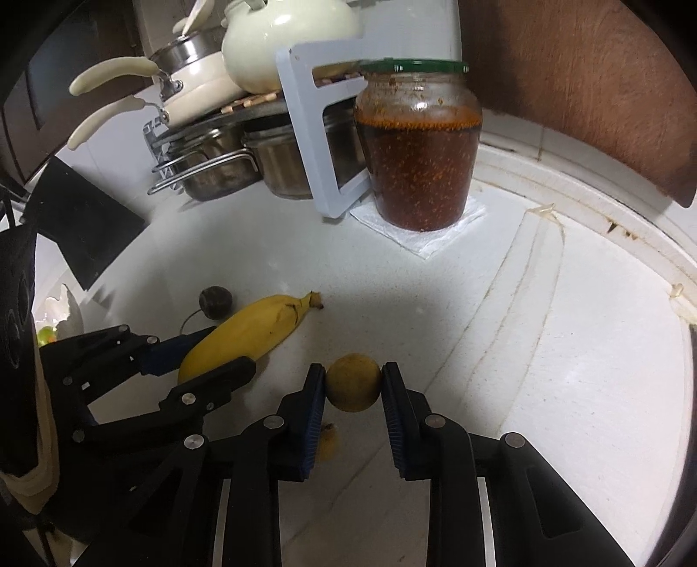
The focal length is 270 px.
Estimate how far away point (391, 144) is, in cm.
16.5
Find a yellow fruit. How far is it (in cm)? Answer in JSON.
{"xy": [354, 378], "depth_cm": 10.8}
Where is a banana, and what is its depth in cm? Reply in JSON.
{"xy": [260, 327], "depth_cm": 15.2}
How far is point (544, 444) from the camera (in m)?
0.106
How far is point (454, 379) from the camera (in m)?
0.144
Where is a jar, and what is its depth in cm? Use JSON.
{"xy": [417, 113], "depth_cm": 14.2}
